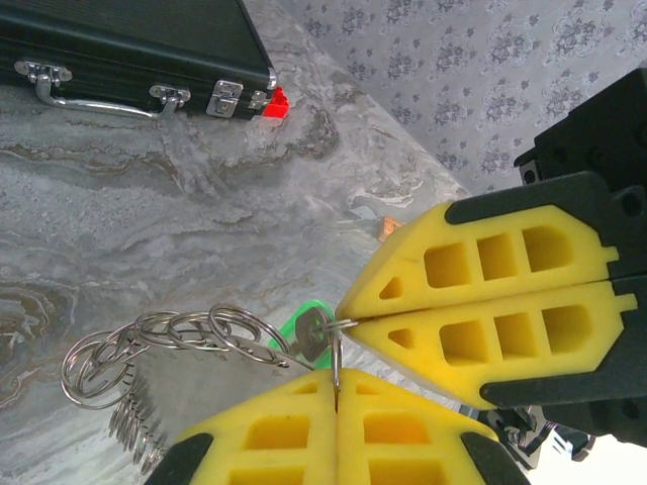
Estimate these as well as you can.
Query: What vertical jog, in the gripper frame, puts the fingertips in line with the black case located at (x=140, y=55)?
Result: Up by 72 millimeters
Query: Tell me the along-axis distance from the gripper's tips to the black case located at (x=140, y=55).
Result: Approximately 287 millimeters
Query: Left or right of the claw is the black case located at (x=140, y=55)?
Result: Left
